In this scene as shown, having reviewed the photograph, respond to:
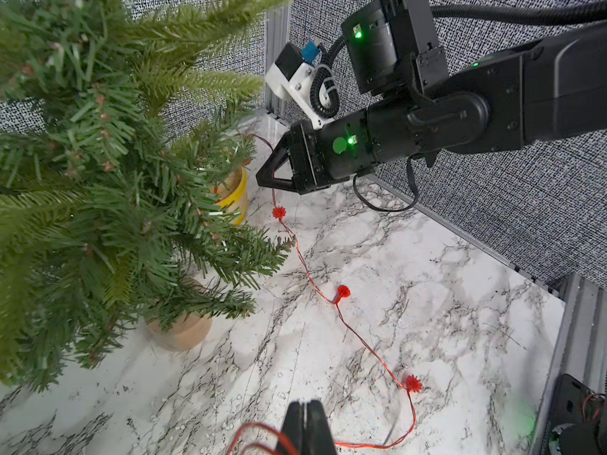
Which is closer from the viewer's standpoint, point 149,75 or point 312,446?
point 312,446

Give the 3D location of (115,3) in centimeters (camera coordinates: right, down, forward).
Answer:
(-8.9, -9.8, 14.7)

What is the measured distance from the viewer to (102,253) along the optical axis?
174 millimetres

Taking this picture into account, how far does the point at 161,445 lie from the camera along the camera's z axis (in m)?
0.299

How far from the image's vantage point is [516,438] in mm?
353

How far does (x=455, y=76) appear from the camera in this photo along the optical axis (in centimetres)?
22.0

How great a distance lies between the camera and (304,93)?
0.343 meters

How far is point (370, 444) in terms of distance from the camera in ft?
1.074

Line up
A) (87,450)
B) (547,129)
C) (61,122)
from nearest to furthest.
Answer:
(61,122)
(547,129)
(87,450)

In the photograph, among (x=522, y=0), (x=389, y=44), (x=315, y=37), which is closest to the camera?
(x=389, y=44)

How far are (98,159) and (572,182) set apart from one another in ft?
2.029

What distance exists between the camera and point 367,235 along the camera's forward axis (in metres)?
0.525

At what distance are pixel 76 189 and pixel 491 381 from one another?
48.2cm

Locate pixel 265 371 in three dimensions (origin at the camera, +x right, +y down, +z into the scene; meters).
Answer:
(-0.046, 0.165, 0.360)

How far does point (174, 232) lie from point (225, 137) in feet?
0.277

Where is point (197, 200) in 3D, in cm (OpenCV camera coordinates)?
(-6.5, -1.5, 18.6)

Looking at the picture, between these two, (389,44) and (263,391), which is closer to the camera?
(389,44)

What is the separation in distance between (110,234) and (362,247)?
1.300 ft

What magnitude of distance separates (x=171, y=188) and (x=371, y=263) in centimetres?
36.9

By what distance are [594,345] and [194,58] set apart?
61.7 cm

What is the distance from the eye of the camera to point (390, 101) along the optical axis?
0.262 metres

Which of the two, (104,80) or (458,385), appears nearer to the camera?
(104,80)

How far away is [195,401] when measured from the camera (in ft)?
1.078
